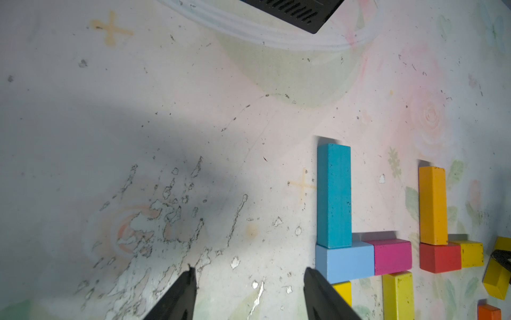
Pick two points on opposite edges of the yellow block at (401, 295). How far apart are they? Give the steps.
Actual span ≈ 3.2 cm
Opposite edges: (383, 296), (413, 295)
Apparent span = √((413 − 383)² + (296 − 295)²) = 30 px
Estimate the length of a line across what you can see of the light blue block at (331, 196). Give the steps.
Actual span ≈ 3.1 cm
Opposite edges: (317, 196), (351, 196)
Apparent span = 351 − 317 = 34 px
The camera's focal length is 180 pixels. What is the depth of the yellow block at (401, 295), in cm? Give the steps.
Depth = focal length × actual span ÷ apparent span = 180 × 3.2 ÷ 30 = 19.2 cm
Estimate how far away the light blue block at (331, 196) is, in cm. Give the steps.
Depth = focal length × actual span ÷ apparent span = 180 × 3.1 ÷ 34 = 16.4 cm
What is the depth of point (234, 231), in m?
0.144
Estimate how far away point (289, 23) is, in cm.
17.4
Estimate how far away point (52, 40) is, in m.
0.112
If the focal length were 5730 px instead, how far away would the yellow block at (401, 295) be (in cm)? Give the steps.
Depth = focal length × actual span ÷ apparent span = 5730 × 3.2 ÷ 30 = 611.2 cm
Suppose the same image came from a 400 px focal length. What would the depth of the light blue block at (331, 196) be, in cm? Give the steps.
Depth = focal length × actual span ÷ apparent span = 400 × 3.1 ÷ 34 = 36.5 cm
